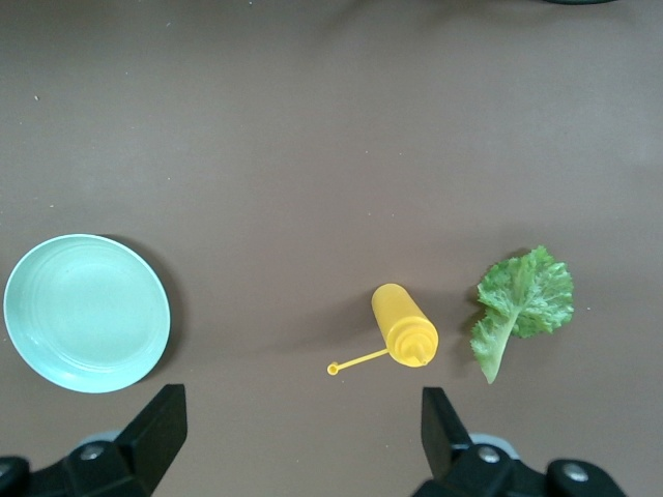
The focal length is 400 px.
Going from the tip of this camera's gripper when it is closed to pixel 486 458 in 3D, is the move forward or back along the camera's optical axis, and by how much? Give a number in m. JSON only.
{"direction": "back", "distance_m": 0.062}

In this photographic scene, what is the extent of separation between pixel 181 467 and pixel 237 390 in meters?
0.137

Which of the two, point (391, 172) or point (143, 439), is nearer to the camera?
point (143, 439)

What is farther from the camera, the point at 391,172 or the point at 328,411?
the point at 328,411

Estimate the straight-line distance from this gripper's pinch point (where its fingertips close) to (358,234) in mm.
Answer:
343

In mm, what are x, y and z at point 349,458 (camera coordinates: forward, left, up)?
(537, -21, -280)

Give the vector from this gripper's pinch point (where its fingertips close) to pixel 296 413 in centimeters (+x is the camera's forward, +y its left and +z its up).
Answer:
(36.4, 3.8, -15.6)

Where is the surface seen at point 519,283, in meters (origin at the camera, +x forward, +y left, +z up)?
(0.490, -0.228, -0.040)

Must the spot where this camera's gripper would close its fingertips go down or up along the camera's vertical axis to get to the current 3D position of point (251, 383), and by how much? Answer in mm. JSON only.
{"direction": "down", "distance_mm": 114}

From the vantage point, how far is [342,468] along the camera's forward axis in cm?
53.9

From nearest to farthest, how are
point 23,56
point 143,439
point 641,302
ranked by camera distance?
point 143,439 → point 23,56 → point 641,302

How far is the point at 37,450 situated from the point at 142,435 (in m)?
0.579

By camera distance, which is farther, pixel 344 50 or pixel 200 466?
pixel 200 466

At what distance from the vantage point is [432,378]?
52.3 cm

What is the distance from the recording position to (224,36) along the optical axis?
461 millimetres

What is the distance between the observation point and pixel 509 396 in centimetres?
52.7

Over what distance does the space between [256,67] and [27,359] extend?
1.494 feet

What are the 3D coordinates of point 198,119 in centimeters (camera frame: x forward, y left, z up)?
(47.4, 16.1, 15.6)

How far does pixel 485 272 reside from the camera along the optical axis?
0.504m

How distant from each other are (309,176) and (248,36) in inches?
6.88

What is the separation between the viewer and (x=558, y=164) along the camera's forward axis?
0.485m

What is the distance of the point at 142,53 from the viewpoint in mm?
463

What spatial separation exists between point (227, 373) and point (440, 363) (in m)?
0.278

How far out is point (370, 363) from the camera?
519 mm

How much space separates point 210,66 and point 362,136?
0.194m

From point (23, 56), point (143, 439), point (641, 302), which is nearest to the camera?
point (143, 439)

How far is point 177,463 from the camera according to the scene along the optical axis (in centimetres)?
53.6
